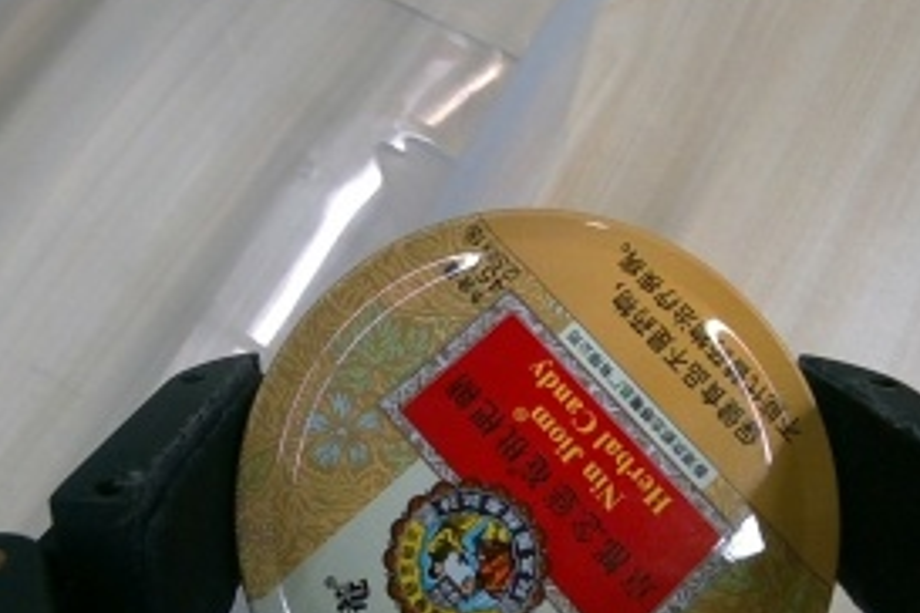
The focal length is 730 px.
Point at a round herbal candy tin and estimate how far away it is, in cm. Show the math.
Location: (537, 503)
Edges: (240, 483), (834, 483)
Apparent size = 834 - 240 = 594 px
Real size ≈ 6.6 cm
Depth = focal length * real size / apparent size = 730 * 6.6 / 594 = 8.1 cm
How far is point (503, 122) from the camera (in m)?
0.248
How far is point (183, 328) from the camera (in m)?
0.230
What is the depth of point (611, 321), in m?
0.082
